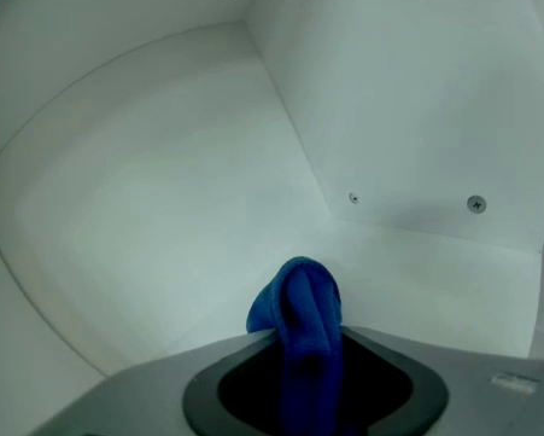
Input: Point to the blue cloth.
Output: (308, 333)
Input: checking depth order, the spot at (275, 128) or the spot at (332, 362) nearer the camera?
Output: the spot at (332, 362)
